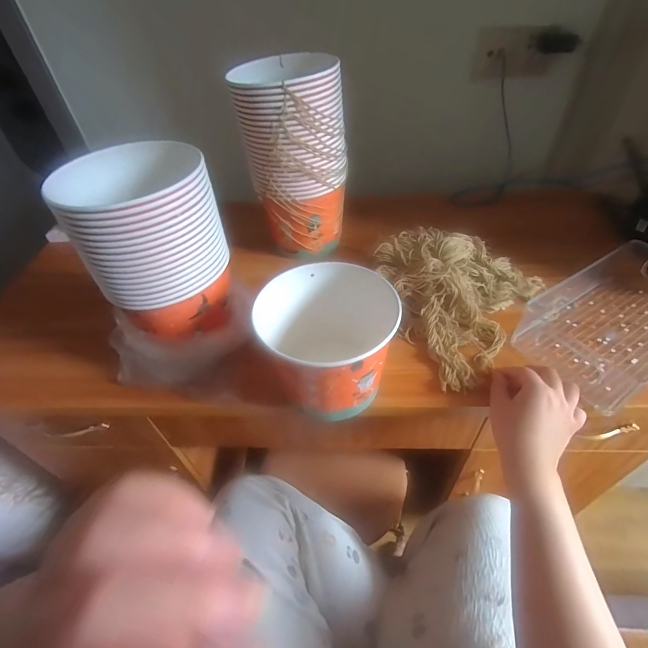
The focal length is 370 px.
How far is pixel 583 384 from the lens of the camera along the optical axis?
18.52 inches

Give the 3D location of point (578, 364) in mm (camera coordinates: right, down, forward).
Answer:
(338, 54, 490)

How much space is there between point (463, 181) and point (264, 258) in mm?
467

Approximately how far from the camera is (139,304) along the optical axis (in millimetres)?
433

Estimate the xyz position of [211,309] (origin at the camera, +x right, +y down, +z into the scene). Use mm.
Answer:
(-149, -19, 485)

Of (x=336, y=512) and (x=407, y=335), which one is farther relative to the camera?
(x=336, y=512)

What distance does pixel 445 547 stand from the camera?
51.3cm

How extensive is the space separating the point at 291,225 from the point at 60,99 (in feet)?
2.275

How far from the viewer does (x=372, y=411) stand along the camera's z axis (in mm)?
501

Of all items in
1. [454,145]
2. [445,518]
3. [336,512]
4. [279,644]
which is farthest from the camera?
[454,145]

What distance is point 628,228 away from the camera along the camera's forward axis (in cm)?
64.7

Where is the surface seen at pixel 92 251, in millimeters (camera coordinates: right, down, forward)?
(-239, -75, 383)

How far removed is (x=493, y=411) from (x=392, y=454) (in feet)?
1.058

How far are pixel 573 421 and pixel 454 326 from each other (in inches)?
7.31

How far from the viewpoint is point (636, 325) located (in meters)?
0.531

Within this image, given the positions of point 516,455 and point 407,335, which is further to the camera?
point 407,335

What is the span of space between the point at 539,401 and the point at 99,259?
503 millimetres

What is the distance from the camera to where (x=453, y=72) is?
70.2 centimetres

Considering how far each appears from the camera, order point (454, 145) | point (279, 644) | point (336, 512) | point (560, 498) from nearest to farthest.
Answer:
1. point (560, 498)
2. point (279, 644)
3. point (336, 512)
4. point (454, 145)

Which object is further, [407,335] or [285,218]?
[285,218]

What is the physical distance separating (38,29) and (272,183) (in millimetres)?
673

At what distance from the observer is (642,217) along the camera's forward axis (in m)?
0.620

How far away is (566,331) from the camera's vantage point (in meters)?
0.528
